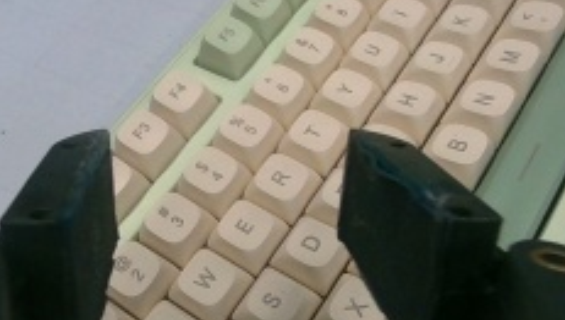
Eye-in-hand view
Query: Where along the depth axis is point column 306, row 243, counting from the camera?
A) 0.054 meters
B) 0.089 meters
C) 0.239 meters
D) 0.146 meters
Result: D
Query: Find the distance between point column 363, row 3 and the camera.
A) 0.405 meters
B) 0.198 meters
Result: B
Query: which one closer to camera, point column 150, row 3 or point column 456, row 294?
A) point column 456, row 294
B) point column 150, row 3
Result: A
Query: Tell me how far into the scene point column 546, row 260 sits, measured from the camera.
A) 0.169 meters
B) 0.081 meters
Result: B
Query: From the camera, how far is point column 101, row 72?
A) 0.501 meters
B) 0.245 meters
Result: B
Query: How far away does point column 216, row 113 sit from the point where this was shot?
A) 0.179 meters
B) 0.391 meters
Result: A
